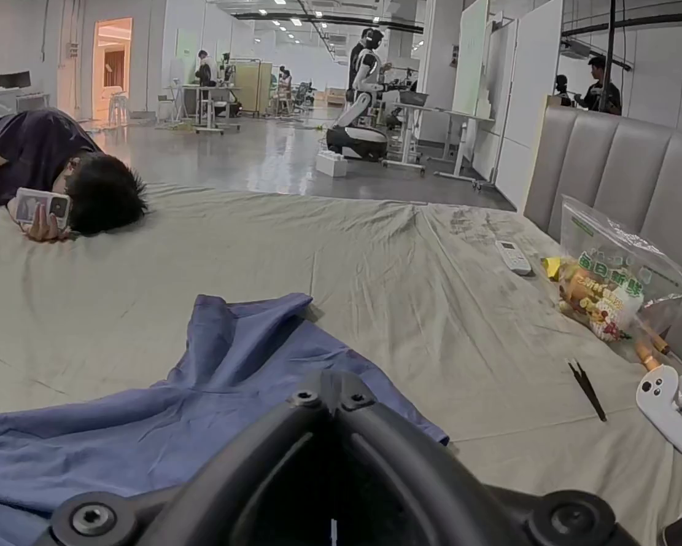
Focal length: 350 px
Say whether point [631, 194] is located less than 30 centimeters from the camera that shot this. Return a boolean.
False
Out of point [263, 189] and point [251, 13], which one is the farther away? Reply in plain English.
Farther: point [251, 13]
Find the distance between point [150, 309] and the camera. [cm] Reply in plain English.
Its depth is about 44.4 centimeters.
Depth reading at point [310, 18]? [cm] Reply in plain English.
I'd estimate 570.3 centimeters.
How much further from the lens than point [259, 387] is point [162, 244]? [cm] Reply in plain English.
by 25.2 centimeters
